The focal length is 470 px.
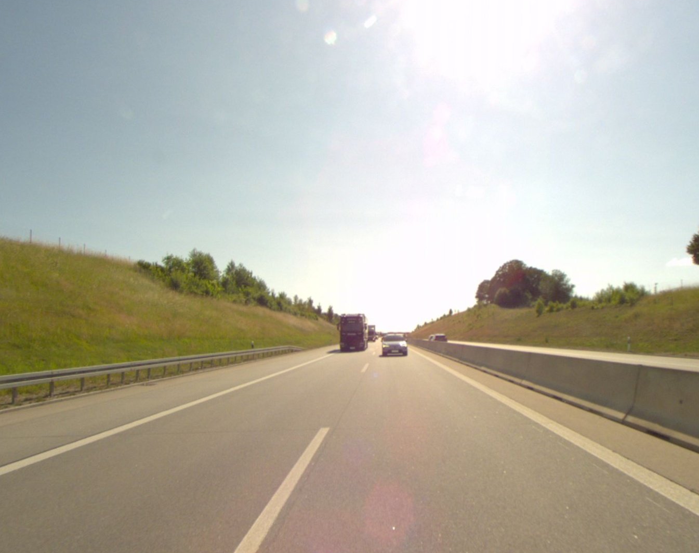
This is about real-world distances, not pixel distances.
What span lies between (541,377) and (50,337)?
1824 cm

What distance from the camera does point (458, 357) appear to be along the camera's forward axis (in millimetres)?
25788

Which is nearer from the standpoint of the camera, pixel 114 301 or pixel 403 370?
pixel 403 370

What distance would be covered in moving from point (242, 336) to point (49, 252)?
15.1 metres

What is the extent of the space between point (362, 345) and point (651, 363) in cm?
2835

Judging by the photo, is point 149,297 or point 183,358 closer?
point 183,358

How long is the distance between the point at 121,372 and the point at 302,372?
24.7 feet

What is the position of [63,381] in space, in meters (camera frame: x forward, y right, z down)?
(13.56, -7.88, 2.99)

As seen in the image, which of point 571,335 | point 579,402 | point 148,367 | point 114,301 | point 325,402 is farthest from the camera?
point 571,335

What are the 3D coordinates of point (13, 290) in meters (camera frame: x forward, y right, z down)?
(23.80, -15.74, 0.82)

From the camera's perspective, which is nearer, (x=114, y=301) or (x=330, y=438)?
(x=330, y=438)

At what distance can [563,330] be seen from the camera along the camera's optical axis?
57350mm

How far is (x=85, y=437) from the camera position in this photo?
8534 millimetres

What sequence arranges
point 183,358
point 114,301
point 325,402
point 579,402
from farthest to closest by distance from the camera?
1. point 114,301
2. point 183,358
3. point 325,402
4. point 579,402

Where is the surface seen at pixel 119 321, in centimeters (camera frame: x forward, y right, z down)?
(2680, -1242, 259)

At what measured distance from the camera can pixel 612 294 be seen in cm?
6268

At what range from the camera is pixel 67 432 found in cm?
910

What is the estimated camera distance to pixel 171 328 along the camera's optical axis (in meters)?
30.0

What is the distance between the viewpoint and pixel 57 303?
2463 cm

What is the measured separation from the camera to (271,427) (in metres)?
8.57

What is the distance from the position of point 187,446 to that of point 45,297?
21.7m

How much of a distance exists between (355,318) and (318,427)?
38.6m

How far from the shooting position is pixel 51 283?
28.0 meters
